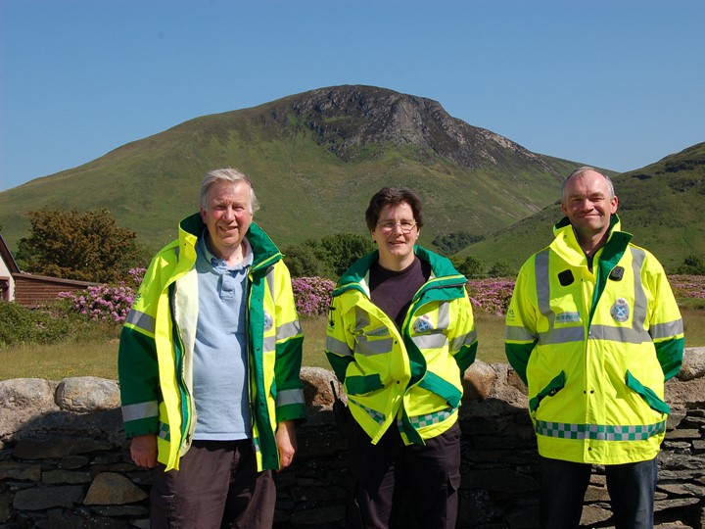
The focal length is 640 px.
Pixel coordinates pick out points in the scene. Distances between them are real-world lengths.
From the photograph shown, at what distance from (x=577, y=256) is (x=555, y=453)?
912 mm

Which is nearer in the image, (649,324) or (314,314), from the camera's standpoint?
(649,324)

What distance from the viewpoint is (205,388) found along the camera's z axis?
9.16 ft

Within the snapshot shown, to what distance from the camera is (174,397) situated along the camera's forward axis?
2697 mm

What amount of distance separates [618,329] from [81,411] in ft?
9.72

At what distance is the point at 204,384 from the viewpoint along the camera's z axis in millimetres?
2791

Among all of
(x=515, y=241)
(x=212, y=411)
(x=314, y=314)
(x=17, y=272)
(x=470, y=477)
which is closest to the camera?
(x=212, y=411)

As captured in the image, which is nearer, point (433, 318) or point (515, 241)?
point (433, 318)

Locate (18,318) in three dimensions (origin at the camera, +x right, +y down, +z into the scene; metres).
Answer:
(-4.85, 0.79, 9.34)

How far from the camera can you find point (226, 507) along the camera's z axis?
9.56 feet

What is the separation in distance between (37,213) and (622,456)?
1396 inches

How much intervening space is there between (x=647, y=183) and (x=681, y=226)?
14.1 meters

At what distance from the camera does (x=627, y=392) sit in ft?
9.35

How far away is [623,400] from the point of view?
2.84m

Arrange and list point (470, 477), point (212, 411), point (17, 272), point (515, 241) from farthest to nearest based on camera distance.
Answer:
point (515, 241) > point (17, 272) > point (470, 477) > point (212, 411)

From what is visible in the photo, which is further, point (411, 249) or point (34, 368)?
point (34, 368)

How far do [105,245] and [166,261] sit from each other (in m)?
34.2

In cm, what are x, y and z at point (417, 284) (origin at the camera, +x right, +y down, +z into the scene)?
(32, 10, 313)

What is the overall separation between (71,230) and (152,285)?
1344 inches

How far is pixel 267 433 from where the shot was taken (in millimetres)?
2820

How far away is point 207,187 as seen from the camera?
9.75ft

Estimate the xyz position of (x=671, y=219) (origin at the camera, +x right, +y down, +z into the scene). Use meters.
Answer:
(31.71, -4.43, 64.06)

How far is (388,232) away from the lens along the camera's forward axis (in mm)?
3098
